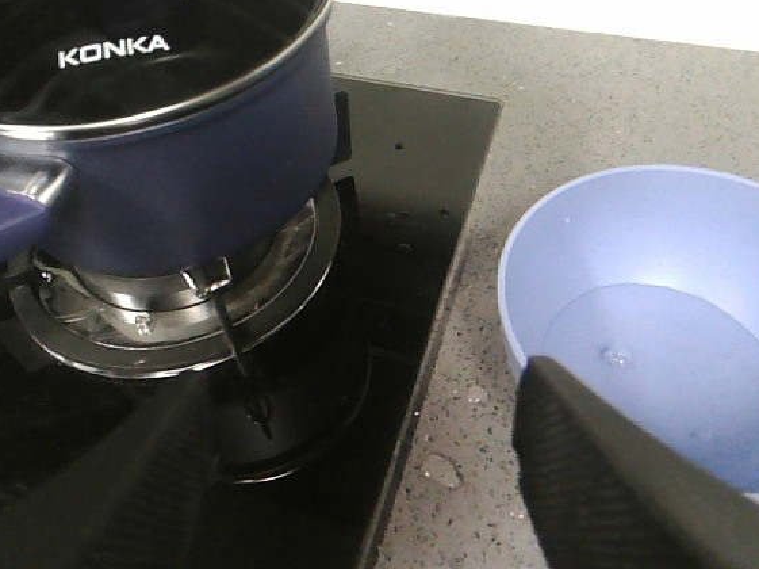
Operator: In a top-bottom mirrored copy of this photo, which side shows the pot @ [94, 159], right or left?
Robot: left
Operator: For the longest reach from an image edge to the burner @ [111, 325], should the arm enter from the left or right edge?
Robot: right
